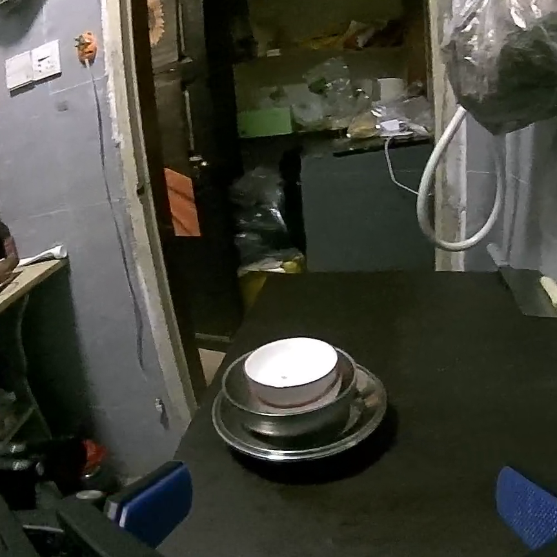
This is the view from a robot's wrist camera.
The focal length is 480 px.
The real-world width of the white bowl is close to 80 millimeters.
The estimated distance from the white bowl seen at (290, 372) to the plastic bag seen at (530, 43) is 454 millimeters.
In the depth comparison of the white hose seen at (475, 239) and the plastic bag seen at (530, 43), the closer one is the plastic bag.
